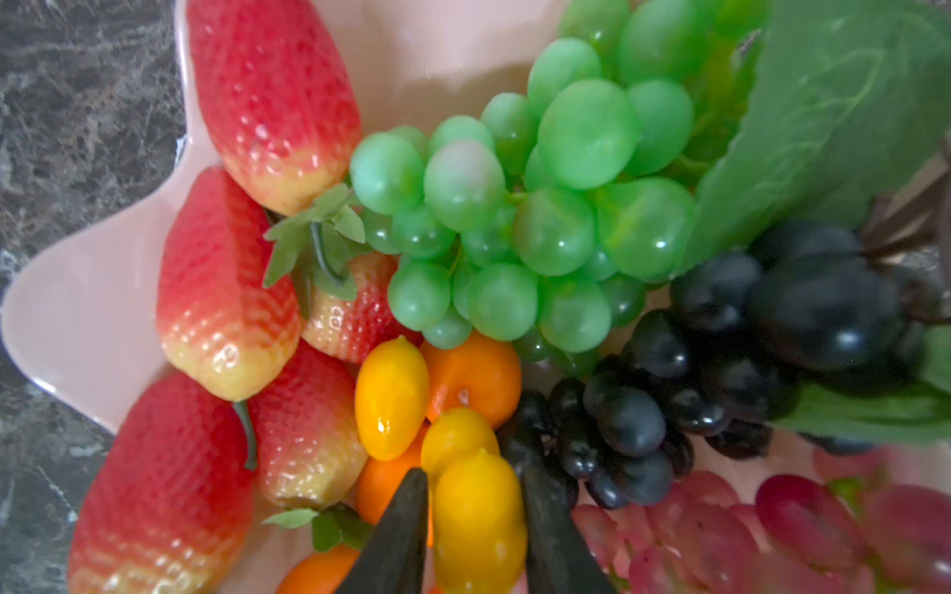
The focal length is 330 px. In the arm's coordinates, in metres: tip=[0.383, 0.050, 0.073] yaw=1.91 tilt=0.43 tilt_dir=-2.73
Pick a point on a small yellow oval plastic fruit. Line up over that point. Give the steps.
Small yellow oval plastic fruit: pixel (479, 519)
Spot straight below the gripper: (471, 484)
Offset right in the image ≈ 0.003 m
Offset up in the image ≈ 0.004 m
Image right, in the arm's axes = (cos(yaw), sin(yaw)) = (cos(1.91), sin(1.91)) = (-0.333, 0.943)
Image up, in the arm's axes = (-sin(yaw), cos(yaw)) = (-0.943, -0.333)
Move = offset right * image right + offset up * image up = 0.003 * (-0.333, 0.943) + 0.004 * (-0.943, -0.333) = (-0.005, 0.001) m
New position = tip + move = (0.383, 0.050) + (-0.005, 0.001) = (0.378, 0.051) m
Length of the move = sqrt((-0.005)^2 + 0.001^2) = 0.005 m
Already lined up (within 0.02 m)? 0.005 < 0.02, so yes
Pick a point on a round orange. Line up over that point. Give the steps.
Round orange: pixel (479, 374)
Spot straight below the gripper: (471, 484)
Offset right in the image ≈ 0.003 m
Offset up in the image ≈ 0.023 m
Image right, in the arm's axes = (cos(yaw), sin(yaw)) = (cos(1.91), sin(1.91)) = (-0.333, 0.943)
Image up, in the arm's axes = (-sin(yaw), cos(yaw)) = (-0.943, -0.333)
Move = offset right * image right + offset up * image up = 0.003 * (-0.333, 0.943) + 0.023 * (-0.943, -0.333) = (-0.023, -0.005) m
New position = tip + move = (0.383, 0.050) + (-0.023, -0.005) = (0.360, 0.045) m
Length of the move = sqrt((-0.023)^2 + (-0.005)^2) = 0.024 m
Already lined up (within 0.02 m)? 0.024 >= 0.02, so no
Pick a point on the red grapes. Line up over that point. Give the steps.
Red grapes: pixel (771, 529)
Spot straight below the gripper: (471, 484)
Offset right in the image ≈ 0.076 m
Offset up in the image ≈ -0.004 m
Image right, in the arm's axes = (cos(yaw), sin(yaw)) = (cos(1.91), sin(1.91)) = (-0.333, 0.943)
Image up, in the arm's axes = (-sin(yaw), cos(yaw)) = (-0.943, -0.333)
Move = offset right * image right + offset up * image up = 0.076 * (-0.333, 0.943) + (-0.004) * (-0.943, -0.333) = (-0.022, 0.073) m
New position = tip + move = (0.383, 0.050) + (-0.022, 0.073) = (0.361, 0.123) m
Length of the move = sqrt((-0.022)^2 + 0.073^2) = 0.076 m
Already lined up (within 0.02 m)? 0.076 >= 0.02, so no
